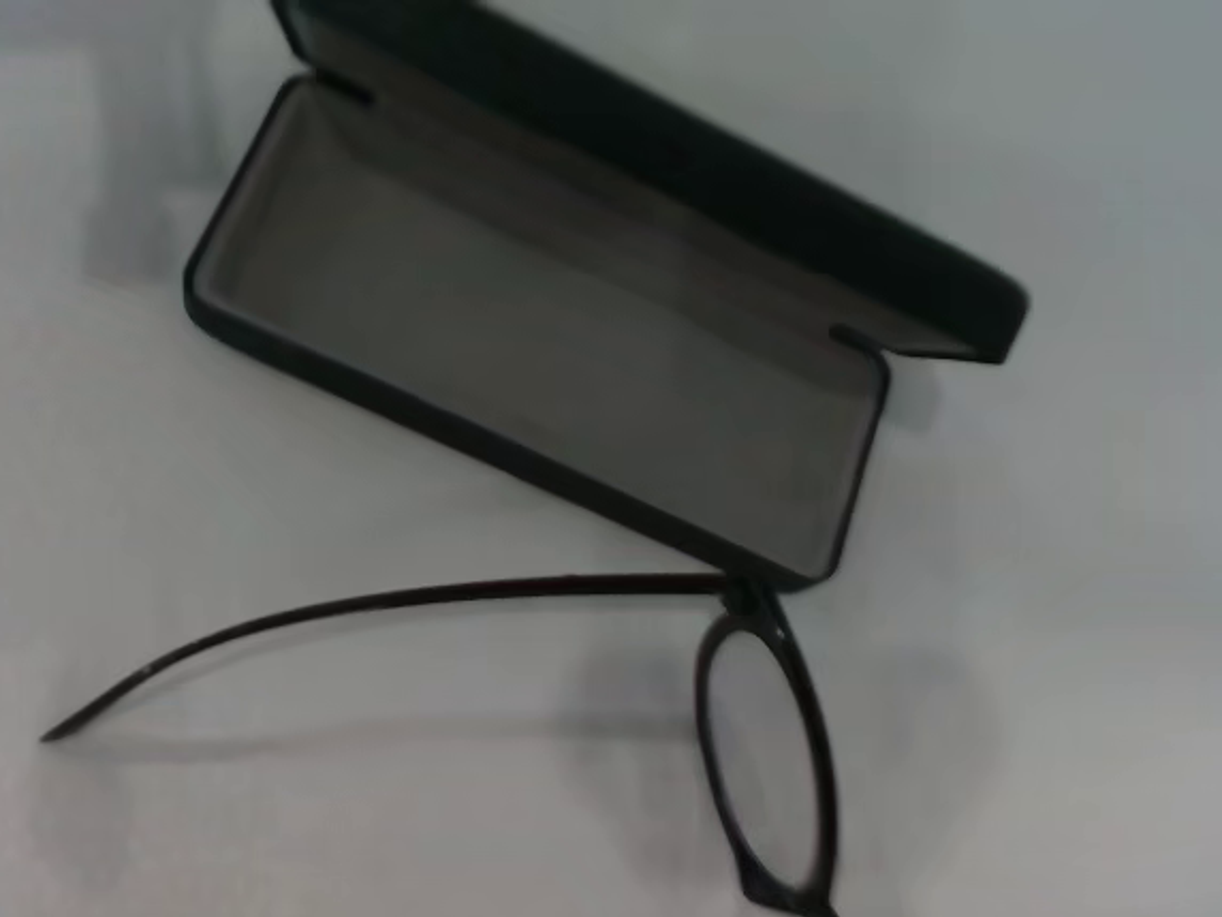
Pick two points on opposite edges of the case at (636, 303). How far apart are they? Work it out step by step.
Actual size: about 17.9 cm
Endpoints: (260, 132), (878, 413)
Size in the image = sqrt((878 - 260)^2 + (413 - 132)^2) = 679 px
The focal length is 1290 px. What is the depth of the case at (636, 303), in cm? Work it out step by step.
Distance from the camera = focal length * actual size / size in the image = 1290 * 17.9 / 679 = 34.0 cm
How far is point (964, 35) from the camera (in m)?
0.418
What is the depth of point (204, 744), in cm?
28.8
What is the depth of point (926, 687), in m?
0.350
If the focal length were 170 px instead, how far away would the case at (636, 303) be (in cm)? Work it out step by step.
Distance from the camera = focal length * actual size / size in the image = 170 * 17.9 / 679 = 4.5 cm
